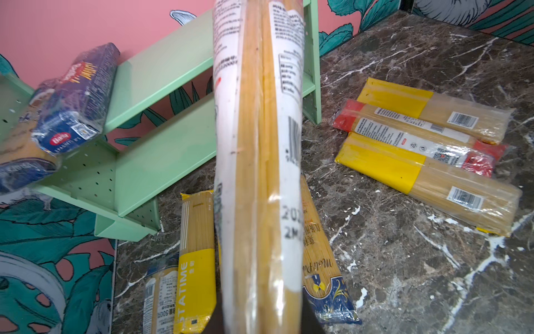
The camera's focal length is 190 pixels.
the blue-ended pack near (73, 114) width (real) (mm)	80
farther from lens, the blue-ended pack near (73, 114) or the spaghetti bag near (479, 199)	spaghetti bag
